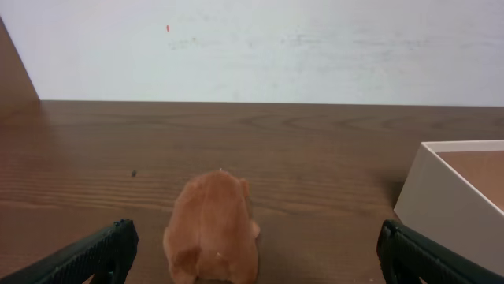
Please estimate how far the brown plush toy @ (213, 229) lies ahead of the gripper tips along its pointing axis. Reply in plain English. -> The brown plush toy @ (213, 229): 9.0cm.
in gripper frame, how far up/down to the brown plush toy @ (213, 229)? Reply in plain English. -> It's 8.8cm down.
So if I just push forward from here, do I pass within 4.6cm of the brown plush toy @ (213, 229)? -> no
